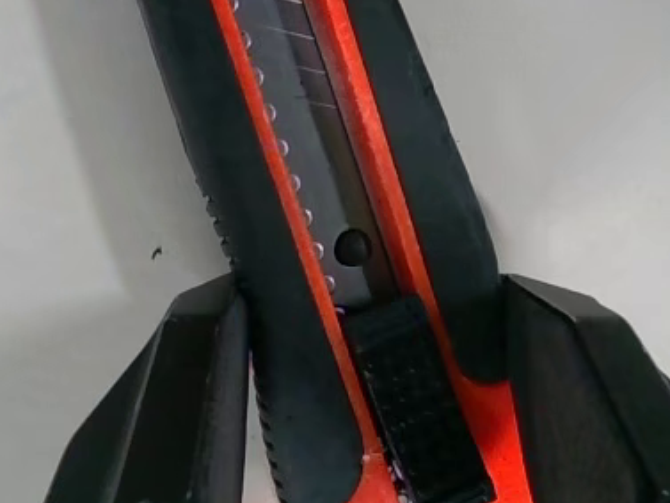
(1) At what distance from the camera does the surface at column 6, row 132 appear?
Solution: About 9.2 cm.
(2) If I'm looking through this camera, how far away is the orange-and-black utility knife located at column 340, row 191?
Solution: I'd say 9.2 cm.
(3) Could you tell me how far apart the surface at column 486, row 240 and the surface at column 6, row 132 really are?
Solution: Around 6.6 cm.
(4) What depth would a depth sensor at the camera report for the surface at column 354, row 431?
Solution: It's roughly 9.2 cm from the lens.
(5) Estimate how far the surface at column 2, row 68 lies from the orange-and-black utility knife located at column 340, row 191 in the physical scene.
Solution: Just about 4.7 cm.
